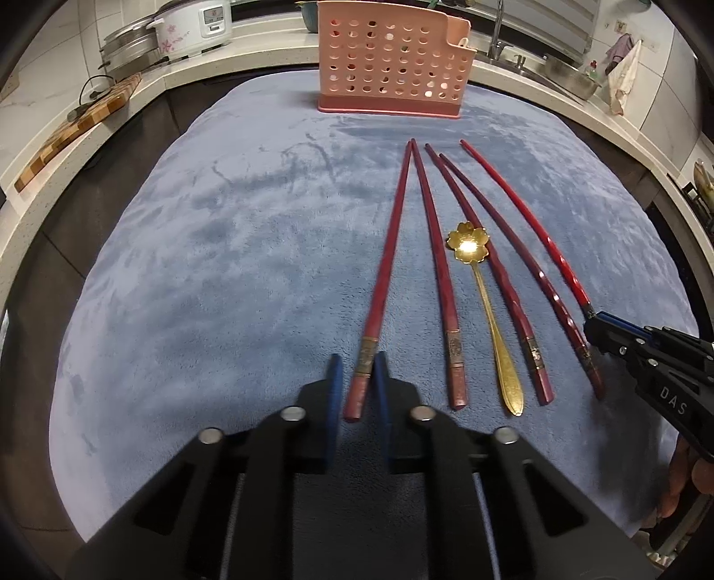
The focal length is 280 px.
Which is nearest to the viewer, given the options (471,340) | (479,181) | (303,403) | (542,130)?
(303,403)

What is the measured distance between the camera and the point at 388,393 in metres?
0.10

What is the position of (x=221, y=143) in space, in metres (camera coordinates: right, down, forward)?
(-0.142, -0.151, 0.230)

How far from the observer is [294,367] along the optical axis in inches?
4.79

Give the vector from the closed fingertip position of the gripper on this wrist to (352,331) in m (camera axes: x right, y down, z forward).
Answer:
(-0.002, -0.014, 0.002)

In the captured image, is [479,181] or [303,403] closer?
[303,403]

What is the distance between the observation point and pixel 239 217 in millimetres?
169

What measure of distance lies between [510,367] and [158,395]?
0.598 feet

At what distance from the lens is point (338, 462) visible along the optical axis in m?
0.10

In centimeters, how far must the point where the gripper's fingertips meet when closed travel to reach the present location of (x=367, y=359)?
0.7

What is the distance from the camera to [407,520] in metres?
0.09

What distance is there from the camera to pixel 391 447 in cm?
6.9

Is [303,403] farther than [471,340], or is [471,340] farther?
[471,340]

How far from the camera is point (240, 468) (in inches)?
2.53

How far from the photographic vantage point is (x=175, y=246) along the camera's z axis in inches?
6.02

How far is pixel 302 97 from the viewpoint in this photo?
30.1 cm

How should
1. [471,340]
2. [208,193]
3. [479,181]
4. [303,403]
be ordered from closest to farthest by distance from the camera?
[303,403] < [471,340] < [208,193] < [479,181]

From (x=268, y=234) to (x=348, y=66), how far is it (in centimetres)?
22.5

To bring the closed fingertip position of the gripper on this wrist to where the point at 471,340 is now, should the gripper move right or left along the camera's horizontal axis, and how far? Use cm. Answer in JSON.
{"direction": "right", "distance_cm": 6.0}

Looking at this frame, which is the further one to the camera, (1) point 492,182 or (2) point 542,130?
(2) point 542,130

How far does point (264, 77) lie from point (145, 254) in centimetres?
45.1

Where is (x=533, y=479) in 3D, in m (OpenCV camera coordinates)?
(0.048, 0.051, 0.049)

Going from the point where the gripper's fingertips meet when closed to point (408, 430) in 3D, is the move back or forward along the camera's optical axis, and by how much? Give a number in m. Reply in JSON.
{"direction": "back", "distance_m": 0.055}

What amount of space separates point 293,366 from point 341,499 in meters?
0.07

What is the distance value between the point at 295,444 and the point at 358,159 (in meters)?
0.21

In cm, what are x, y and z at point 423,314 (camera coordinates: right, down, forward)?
(3.4, 1.3, 14.0)

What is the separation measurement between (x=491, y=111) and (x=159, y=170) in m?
0.45
